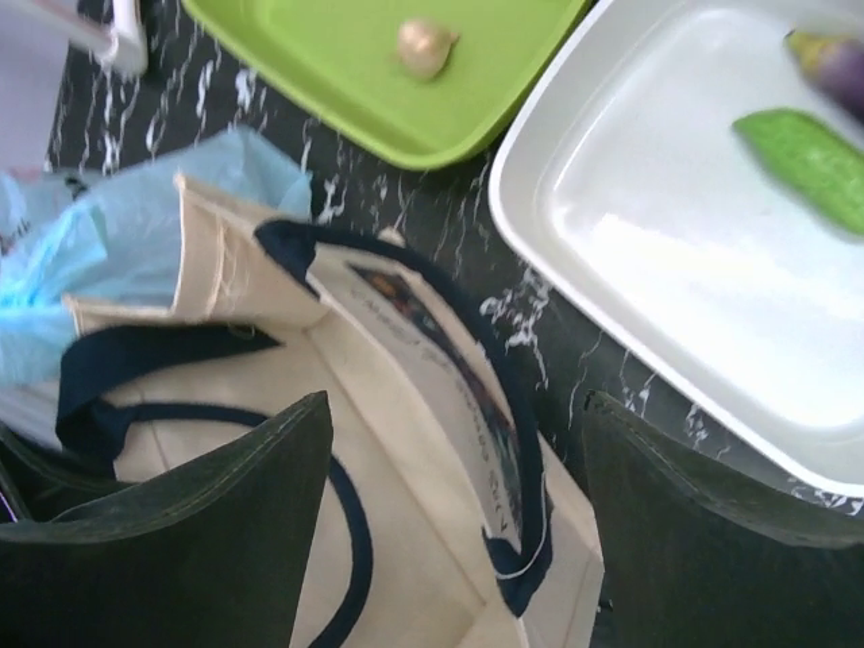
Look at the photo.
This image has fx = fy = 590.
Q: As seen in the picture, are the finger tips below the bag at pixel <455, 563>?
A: No.
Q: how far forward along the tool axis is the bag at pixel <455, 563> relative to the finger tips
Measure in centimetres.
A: 4.6 cm.
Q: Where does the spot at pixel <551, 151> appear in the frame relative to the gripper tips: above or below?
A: Above.
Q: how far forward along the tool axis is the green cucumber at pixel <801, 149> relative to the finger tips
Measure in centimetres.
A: 27.3 cm.
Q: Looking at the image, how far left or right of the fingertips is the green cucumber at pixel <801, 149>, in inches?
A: 9.8 in to the right.
